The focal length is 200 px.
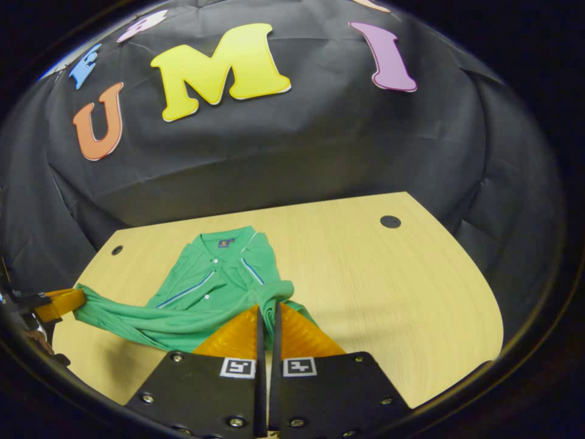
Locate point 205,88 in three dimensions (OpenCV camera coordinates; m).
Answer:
(-0.198, -0.370, 0.340)

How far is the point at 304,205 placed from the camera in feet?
1.889

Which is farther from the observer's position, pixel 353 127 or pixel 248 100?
pixel 353 127

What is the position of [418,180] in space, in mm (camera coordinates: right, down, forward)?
(437, -150, 558)

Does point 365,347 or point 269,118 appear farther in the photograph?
point 269,118

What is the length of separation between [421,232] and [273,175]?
1.387 feet

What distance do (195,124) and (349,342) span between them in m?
0.609

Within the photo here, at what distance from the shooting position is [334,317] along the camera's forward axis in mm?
273

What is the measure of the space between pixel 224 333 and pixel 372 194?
0.605 metres

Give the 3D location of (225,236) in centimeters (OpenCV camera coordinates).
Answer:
(-16.8, 5.0, 47.4)

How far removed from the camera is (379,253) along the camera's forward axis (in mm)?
378

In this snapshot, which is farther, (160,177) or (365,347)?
(160,177)

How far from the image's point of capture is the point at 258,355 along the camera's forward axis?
0.243 ft

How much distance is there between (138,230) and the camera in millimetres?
540

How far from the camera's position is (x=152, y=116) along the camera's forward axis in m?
0.364

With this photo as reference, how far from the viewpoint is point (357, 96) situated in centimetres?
38.4

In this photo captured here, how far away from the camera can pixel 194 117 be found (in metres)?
0.386

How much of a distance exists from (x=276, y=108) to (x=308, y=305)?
0.474m

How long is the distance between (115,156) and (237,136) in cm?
43.7

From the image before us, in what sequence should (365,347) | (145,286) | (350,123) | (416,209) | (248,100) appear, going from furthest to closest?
(416,209) > (350,123) > (248,100) > (145,286) > (365,347)

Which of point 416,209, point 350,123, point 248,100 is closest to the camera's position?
point 248,100

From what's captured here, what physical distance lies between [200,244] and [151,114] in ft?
1.460

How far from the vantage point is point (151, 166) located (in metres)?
0.444
